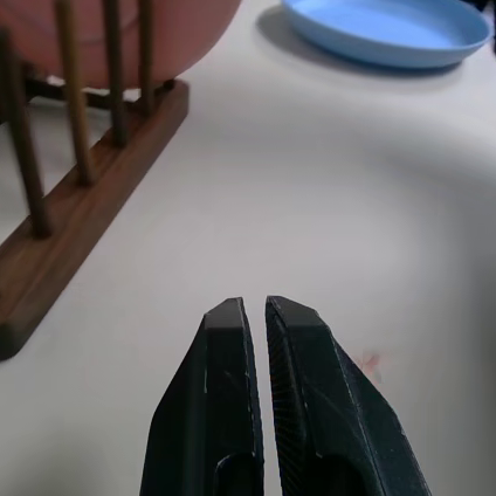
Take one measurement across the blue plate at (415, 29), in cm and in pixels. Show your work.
Real span ~ 16.8 cm
Opposite edges: (296, 29), (490, 29)
Apparent span = 490 - 296 = 194 px
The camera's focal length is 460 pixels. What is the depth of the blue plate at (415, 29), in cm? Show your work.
Depth = focal length * real span / apparent span = 460 * 16.8 / 194 = 39.8 cm
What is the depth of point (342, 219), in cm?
24.5
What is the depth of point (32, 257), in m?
0.175
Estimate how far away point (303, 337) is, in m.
0.076
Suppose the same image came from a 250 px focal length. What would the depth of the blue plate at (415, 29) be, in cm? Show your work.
Depth = focal length * real span / apparent span = 250 * 16.8 / 194 = 21.6 cm
